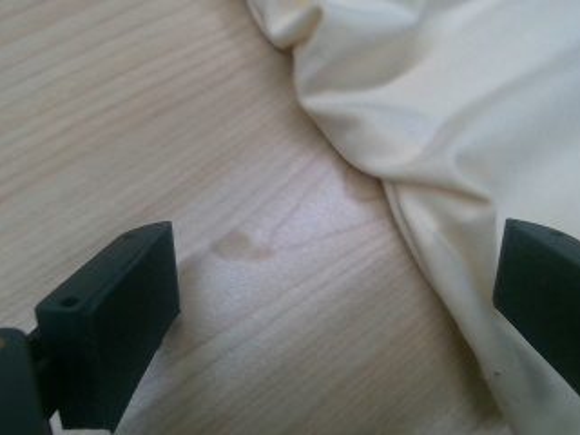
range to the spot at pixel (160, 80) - 5.2 inches
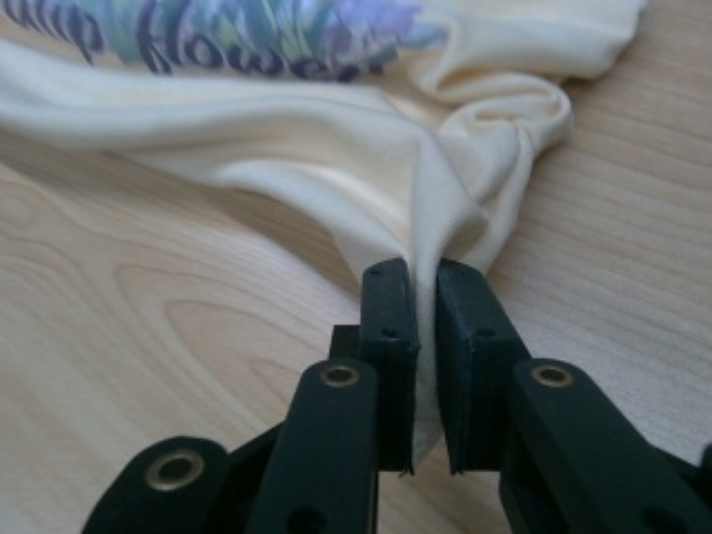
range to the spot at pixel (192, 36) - 7.1 inches
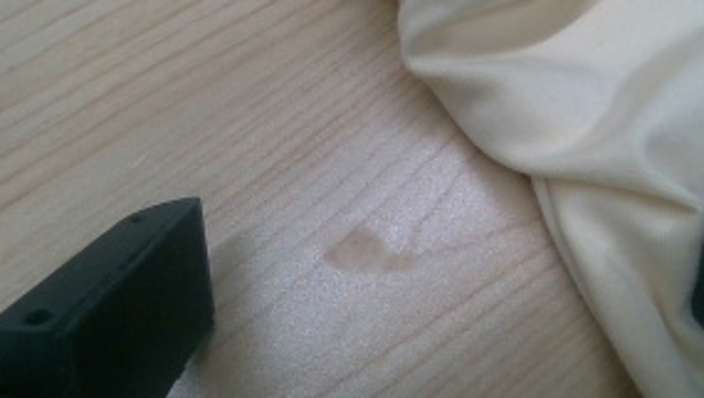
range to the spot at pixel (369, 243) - 4.2 inches
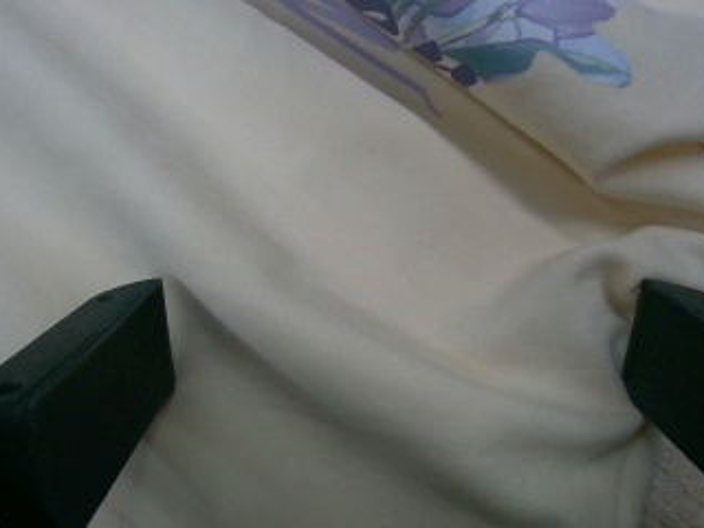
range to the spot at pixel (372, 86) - 4.4 inches
